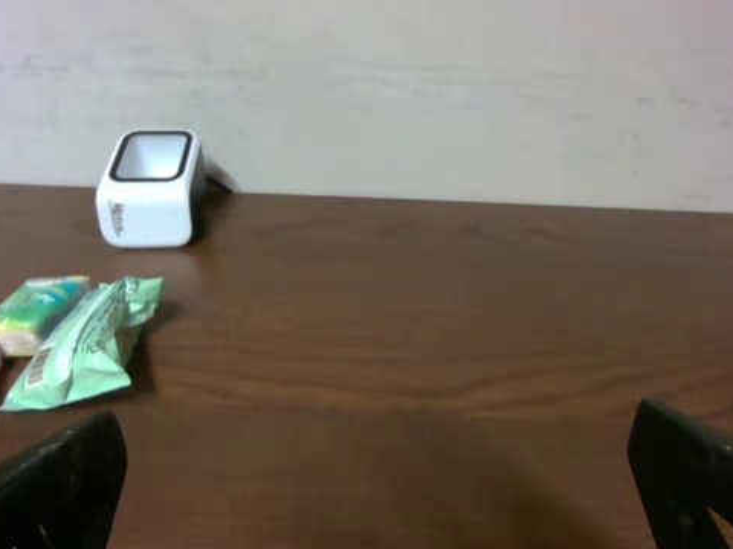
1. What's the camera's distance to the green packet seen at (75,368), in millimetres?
The green packet seen at (75,368) has a depth from the camera of 298 millimetres.
